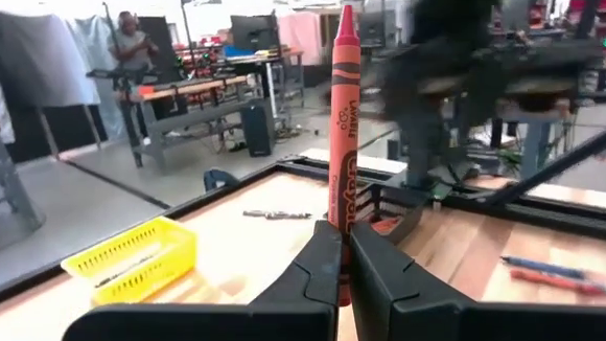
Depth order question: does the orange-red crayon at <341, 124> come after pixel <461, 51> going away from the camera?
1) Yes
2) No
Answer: 2) No
